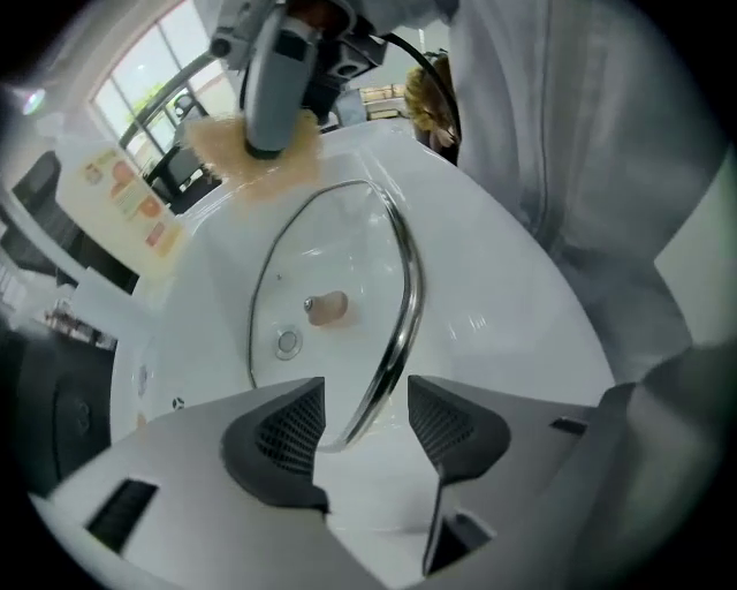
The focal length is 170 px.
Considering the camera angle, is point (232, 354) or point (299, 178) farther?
point (232, 354)

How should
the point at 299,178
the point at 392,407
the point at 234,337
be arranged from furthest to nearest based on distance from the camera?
the point at 234,337 → the point at 392,407 → the point at 299,178

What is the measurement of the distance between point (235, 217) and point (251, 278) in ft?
0.40

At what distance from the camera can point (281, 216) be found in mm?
265

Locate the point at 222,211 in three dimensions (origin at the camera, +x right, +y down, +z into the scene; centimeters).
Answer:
(-25.1, -14.1, 23.1)

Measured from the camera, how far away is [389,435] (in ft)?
0.49

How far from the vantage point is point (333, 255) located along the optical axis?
1.034ft

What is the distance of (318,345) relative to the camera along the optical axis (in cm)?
25.8

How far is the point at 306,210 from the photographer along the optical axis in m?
0.27

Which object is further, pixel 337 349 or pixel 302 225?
pixel 302 225

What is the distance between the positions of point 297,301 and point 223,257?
0.16m

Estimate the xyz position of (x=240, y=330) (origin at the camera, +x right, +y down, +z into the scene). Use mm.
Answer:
(-220, 63, 256)

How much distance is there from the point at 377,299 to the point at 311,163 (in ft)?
0.65

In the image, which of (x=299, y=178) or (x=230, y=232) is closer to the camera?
(x=299, y=178)

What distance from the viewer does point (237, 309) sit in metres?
0.27

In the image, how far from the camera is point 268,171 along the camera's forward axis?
3.28 inches

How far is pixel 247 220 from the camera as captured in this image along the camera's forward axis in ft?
0.83

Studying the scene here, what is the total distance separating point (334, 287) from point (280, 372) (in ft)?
0.55

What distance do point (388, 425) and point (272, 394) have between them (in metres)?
0.15

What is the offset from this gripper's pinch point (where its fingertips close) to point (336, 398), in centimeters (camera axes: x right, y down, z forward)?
(-4.8, 8.2, 9.2)

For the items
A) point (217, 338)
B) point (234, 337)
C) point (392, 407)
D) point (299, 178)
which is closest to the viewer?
point (299, 178)

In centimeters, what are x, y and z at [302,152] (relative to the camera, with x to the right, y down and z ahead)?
(-4.2, -9.0, 8.9)

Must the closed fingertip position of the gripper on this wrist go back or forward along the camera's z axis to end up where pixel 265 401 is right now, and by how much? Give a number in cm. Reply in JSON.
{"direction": "back", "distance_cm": 5.3}

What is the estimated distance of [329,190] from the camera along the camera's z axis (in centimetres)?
25.7

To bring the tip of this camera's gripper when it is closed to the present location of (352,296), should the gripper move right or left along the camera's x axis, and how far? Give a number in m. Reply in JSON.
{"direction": "left", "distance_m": 0.033}

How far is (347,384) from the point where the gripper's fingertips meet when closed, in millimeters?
123

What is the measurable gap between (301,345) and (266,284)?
149 mm
